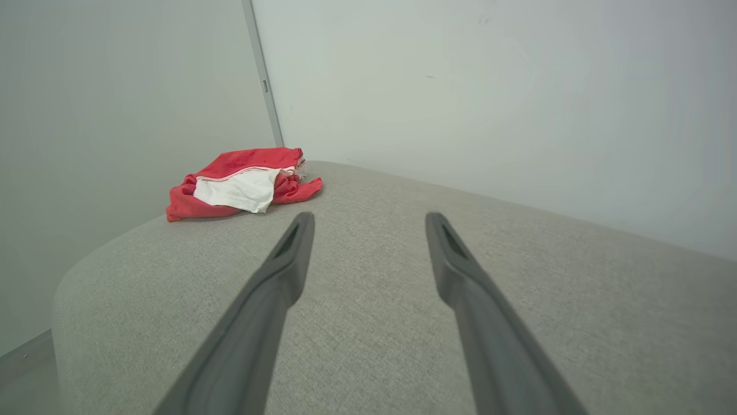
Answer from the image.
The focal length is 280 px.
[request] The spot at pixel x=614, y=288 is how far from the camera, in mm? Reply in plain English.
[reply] The camera depth at the spot at pixel x=614, y=288 is 247 mm.
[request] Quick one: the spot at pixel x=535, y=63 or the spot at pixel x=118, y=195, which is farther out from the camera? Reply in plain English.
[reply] Comparing the spot at pixel x=535, y=63 and the spot at pixel x=118, y=195, the more distant object is the spot at pixel x=118, y=195.
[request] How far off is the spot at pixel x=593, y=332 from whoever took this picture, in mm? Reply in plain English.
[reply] The distance between the lens and the spot at pixel x=593, y=332 is 212 mm.
